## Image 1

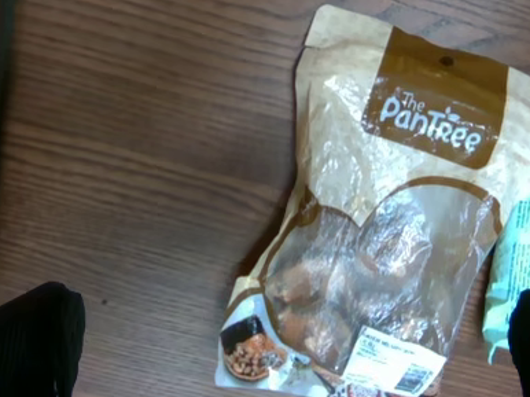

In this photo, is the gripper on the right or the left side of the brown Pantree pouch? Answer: left
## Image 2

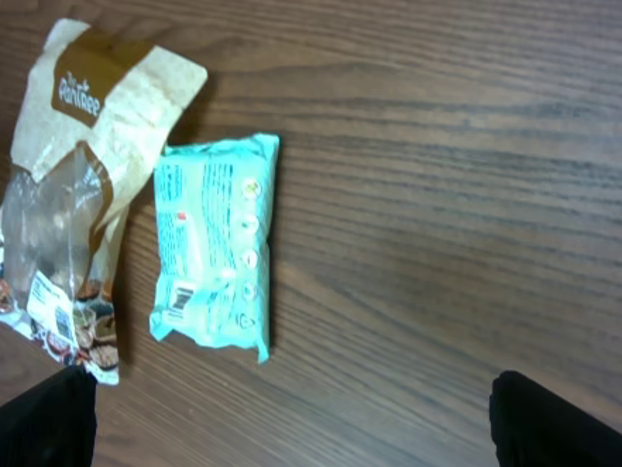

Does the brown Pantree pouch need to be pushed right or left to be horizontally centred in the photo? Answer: right
